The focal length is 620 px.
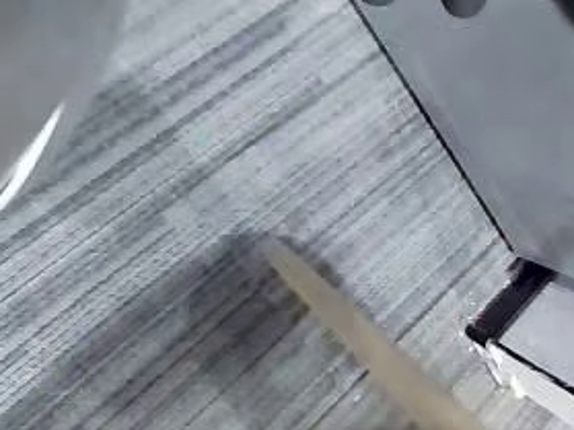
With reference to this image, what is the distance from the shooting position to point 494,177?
710 millimetres

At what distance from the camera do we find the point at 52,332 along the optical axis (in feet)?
2.207

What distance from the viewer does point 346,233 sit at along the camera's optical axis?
742 mm

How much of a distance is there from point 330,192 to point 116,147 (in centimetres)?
22.5

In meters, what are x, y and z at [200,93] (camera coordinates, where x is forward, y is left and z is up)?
(0.671, 0.087, 0.127)

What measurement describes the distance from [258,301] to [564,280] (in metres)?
0.380

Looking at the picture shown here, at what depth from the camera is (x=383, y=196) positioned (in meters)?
0.747

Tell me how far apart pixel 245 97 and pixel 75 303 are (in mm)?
254

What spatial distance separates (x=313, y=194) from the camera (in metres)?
0.723

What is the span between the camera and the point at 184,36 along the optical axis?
25.81 inches

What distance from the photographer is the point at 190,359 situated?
0.715m

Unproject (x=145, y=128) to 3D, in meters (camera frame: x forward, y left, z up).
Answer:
(0.662, 0.136, 0.088)

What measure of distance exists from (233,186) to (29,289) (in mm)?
200

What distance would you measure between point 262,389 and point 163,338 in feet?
0.411

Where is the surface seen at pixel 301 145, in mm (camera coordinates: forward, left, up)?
(710, -16, 79)

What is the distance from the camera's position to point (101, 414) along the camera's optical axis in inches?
27.51

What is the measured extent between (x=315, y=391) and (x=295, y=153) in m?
0.279

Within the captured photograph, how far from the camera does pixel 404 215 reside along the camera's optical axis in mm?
760
